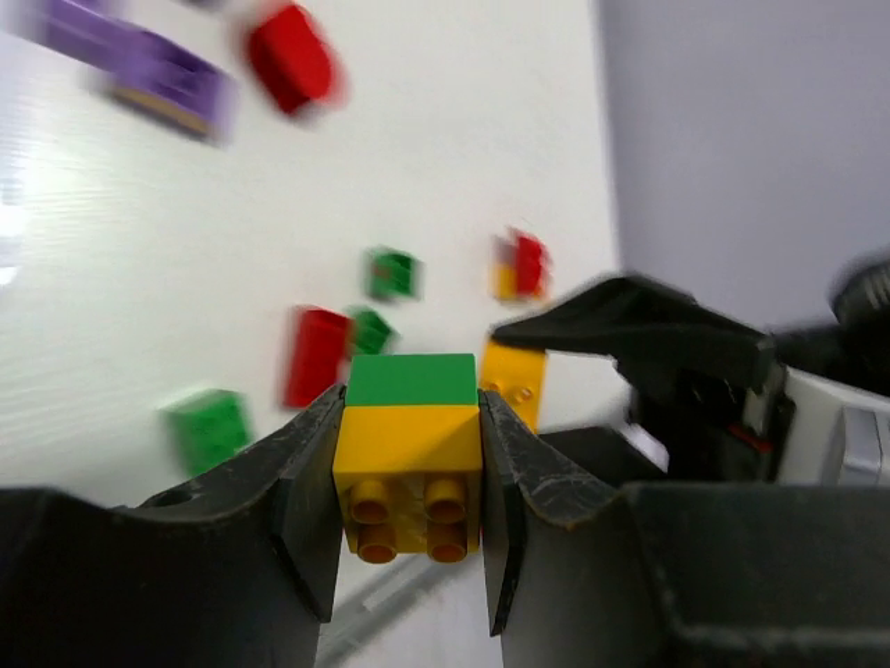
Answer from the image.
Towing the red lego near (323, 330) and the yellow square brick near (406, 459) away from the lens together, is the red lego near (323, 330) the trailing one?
No.

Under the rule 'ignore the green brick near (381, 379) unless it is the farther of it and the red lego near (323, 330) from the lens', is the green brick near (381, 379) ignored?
Yes.

